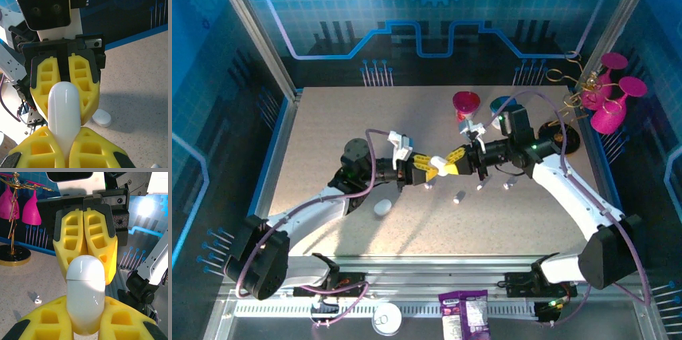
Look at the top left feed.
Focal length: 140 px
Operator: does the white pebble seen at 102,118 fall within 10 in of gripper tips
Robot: No
